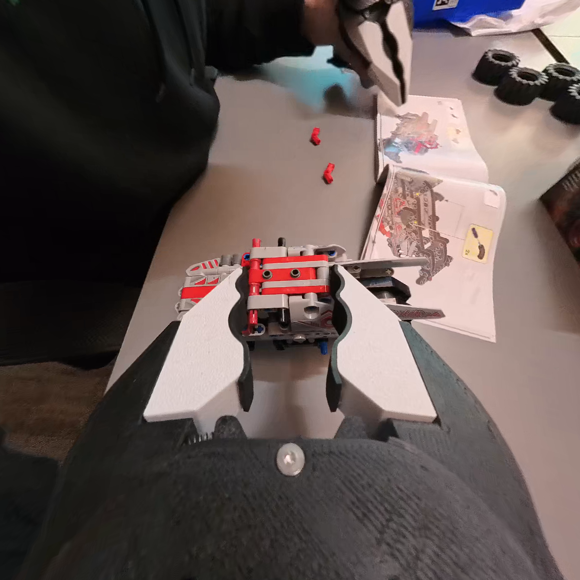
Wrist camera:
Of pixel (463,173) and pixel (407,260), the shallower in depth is pixel (407,260).
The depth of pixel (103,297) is 262 millimeters.
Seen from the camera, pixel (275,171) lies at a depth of 308 millimeters.
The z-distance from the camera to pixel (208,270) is 163 millimeters.
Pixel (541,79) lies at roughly 350 millimeters from the camera.
